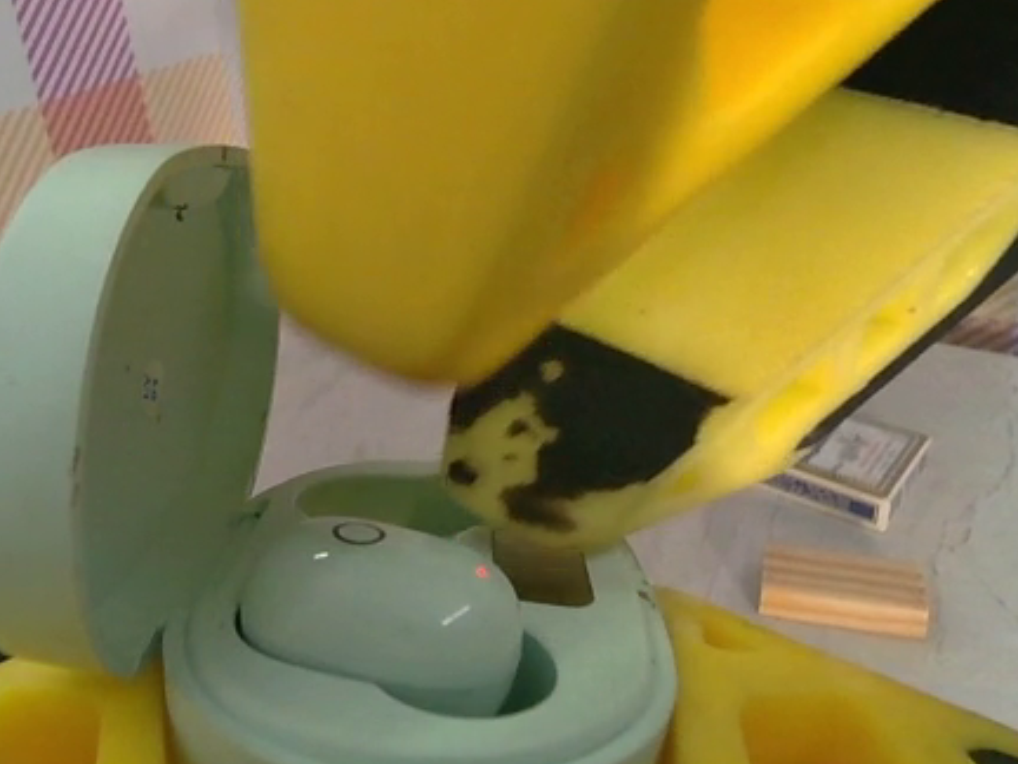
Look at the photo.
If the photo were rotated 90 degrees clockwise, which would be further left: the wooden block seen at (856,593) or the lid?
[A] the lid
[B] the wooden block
[B] the wooden block
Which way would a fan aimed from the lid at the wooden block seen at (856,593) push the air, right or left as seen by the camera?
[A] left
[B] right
[B] right
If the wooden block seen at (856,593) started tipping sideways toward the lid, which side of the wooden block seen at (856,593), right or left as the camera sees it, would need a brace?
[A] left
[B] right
[A] left
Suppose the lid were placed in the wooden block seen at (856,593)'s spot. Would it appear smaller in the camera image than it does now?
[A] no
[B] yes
[B] yes
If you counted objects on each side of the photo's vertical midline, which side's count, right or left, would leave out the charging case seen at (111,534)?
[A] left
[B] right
[B] right
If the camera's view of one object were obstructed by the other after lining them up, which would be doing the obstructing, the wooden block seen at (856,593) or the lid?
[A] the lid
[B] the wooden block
[A] the lid
